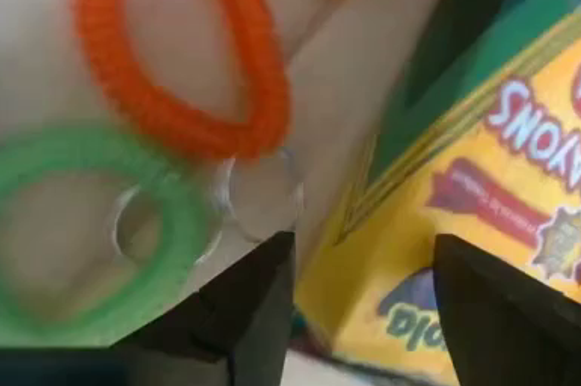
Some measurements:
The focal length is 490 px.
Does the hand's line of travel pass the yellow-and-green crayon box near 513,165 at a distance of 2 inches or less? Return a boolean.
true

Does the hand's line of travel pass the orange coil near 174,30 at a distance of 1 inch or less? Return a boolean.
false

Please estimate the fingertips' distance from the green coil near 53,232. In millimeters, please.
68 millimeters

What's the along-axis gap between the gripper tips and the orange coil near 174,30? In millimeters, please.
9 millimeters

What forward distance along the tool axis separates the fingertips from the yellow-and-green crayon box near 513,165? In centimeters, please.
0.8 centimeters

